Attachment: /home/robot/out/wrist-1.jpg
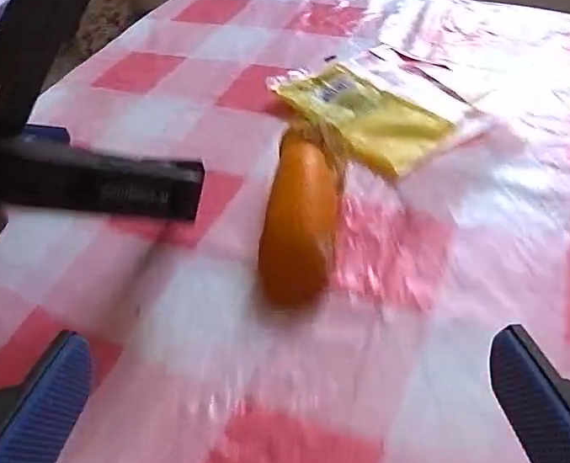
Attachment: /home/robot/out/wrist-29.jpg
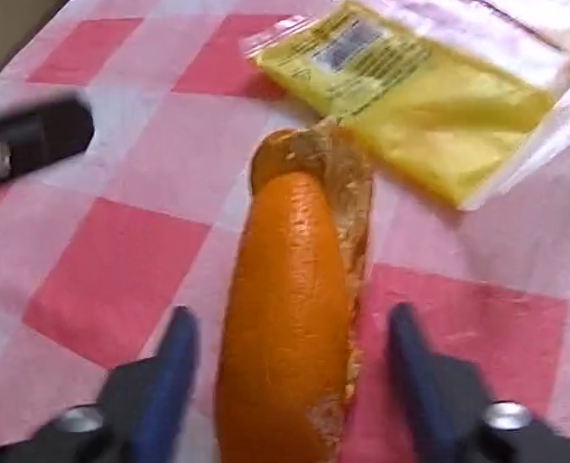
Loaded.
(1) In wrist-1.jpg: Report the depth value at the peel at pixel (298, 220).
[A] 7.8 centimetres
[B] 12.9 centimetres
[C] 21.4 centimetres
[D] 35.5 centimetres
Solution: C
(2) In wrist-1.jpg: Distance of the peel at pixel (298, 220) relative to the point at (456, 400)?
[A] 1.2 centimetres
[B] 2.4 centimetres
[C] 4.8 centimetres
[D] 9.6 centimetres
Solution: D
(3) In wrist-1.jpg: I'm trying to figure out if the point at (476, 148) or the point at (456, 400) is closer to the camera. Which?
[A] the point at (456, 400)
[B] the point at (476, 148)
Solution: A
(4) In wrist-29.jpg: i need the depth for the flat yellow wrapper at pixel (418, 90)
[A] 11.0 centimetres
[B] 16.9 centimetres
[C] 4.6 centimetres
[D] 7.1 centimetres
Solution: B
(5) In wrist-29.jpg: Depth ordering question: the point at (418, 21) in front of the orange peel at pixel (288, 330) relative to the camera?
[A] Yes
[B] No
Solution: B
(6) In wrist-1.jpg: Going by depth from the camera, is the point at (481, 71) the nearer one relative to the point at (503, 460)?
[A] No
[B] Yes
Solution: A
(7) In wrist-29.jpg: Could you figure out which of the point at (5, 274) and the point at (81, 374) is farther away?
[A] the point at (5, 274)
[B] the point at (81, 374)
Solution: A
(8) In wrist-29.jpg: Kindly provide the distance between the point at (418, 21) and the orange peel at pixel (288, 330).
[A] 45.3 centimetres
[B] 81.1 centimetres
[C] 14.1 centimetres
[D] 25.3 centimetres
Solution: C
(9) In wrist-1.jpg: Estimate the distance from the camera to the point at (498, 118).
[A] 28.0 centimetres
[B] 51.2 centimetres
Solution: A
